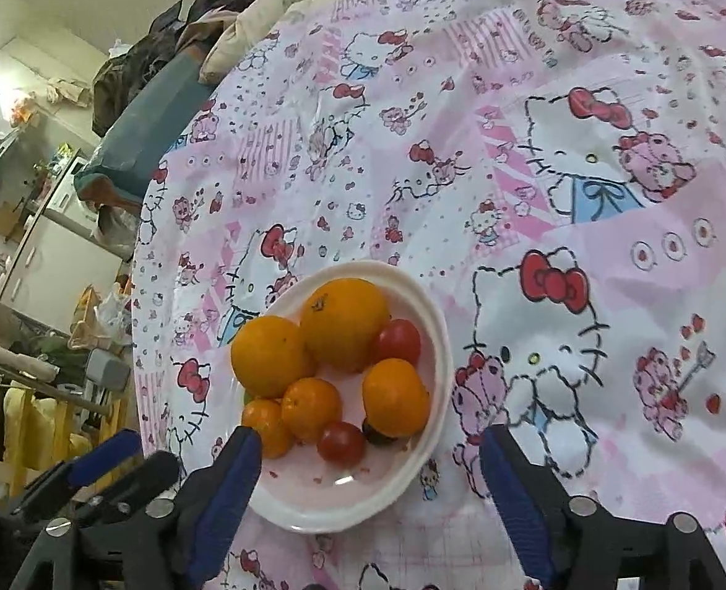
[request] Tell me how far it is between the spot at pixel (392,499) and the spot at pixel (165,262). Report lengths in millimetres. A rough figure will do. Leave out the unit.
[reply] 441
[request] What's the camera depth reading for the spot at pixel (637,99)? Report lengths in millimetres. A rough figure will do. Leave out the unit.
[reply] 206
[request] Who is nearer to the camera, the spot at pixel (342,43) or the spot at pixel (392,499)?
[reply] spot at pixel (392,499)
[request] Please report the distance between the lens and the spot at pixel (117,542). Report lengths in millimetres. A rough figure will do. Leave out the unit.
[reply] 57
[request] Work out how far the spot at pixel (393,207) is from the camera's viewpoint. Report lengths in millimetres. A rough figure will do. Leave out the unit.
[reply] 306
